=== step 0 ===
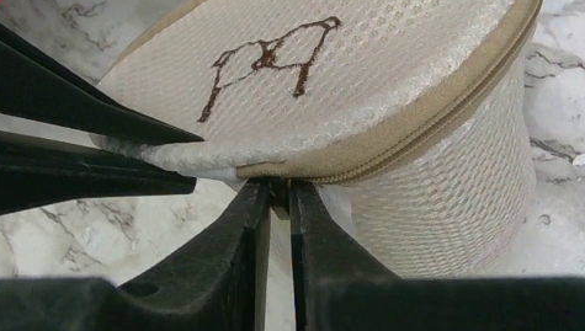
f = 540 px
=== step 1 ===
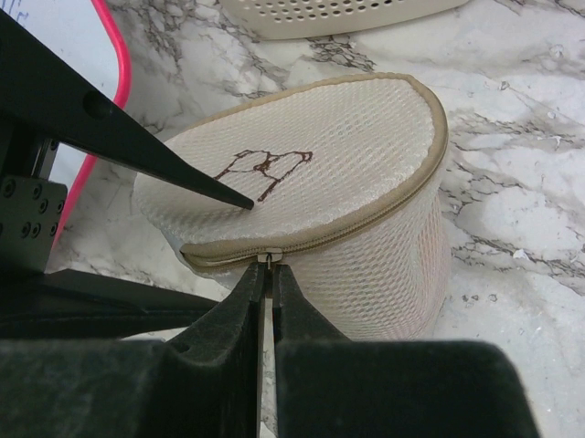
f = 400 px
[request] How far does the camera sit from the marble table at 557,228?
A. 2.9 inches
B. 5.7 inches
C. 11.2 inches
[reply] C
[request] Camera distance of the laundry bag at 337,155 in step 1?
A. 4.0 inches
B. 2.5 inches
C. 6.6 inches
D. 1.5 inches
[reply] C
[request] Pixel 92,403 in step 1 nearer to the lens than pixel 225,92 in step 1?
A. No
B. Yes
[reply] B
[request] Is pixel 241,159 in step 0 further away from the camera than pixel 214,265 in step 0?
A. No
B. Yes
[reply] B
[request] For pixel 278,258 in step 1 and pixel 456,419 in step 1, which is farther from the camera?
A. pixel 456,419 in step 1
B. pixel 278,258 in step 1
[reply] B
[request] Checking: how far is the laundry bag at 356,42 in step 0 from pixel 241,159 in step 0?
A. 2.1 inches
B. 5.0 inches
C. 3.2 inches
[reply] A
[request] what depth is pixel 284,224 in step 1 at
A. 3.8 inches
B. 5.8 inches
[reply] B
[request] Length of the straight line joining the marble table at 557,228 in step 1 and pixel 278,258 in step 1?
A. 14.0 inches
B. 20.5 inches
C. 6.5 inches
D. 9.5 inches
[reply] D
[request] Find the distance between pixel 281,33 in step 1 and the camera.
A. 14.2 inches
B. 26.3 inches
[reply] A
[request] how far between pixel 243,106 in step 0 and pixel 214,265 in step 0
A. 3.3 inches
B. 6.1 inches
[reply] A
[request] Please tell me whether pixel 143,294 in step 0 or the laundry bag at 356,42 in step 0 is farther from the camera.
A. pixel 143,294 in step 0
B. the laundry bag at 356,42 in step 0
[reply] B
